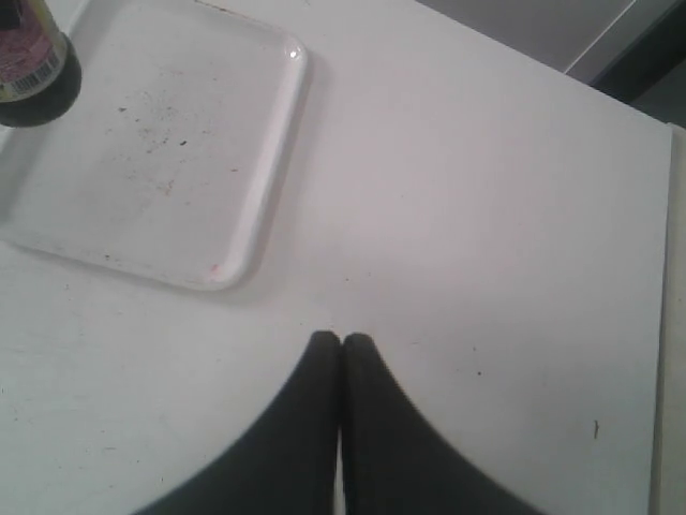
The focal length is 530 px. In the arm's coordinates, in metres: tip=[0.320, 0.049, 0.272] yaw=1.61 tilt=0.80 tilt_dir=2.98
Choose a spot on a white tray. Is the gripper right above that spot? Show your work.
White tray: pixel (148, 182)
Spot straight below the gripper: (251, 440)
Gap right in the image ≈ -0.096 m
Gap up in the image ≈ 0.188 m
Image right, in the arm's axes = (cos(yaw), sin(yaw)) = (cos(1.61), sin(1.61)) = (-0.039, 0.999)
Image up, in the arm's axes = (-sin(yaw), cos(yaw)) = (-0.999, -0.039)
Move = gap right * image right + gap up * image up = -0.096 * (-0.039, 0.999) + 0.188 * (-0.999, -0.039) = (-0.184, -0.103) m
New position = tip + move = (0.320, 0.049) + (-0.184, -0.103) = (0.136, -0.054) m
Length of the move = sqrt((-0.184)^2 + (-0.103)^2) = 0.211 m
Lined up (within 0.02 m)? 0.211 >= 0.02, so no
